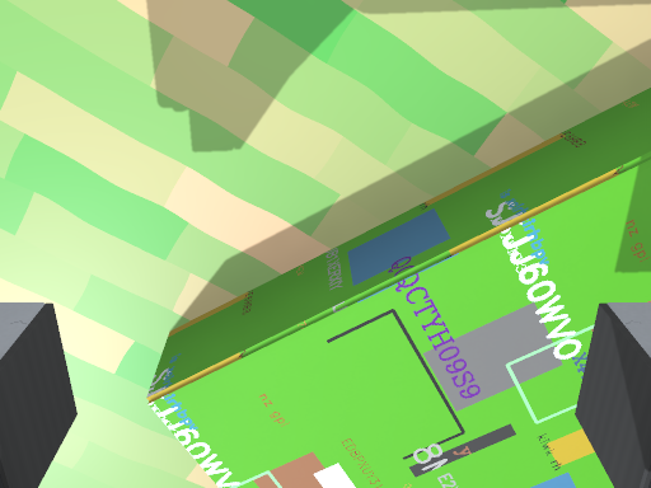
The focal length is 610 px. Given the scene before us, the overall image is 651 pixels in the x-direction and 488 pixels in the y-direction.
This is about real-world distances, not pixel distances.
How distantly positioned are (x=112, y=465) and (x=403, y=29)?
145 mm

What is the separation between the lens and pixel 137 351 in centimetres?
16.4

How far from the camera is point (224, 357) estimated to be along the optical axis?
135 millimetres

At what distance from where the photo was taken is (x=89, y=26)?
130 millimetres

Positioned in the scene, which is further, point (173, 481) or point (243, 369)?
point (173, 481)

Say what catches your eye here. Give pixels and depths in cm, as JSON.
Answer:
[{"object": "book", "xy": [429, 333], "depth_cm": 13.2}]

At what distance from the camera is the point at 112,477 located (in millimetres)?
182

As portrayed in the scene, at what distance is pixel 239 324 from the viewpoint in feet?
0.474

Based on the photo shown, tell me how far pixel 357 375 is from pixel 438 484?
3.9 cm

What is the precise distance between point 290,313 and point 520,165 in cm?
6.2

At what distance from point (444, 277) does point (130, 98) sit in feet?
0.259

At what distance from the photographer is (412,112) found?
14.1 cm

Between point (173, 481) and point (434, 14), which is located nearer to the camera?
point (434, 14)

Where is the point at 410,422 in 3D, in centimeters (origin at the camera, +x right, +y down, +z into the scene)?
(2.0, 4.1, 14.2)

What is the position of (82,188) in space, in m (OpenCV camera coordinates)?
(-0.057, -0.013, 0.145)

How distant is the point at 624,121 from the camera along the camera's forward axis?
13.3 centimetres

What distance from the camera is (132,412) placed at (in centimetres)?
17.3
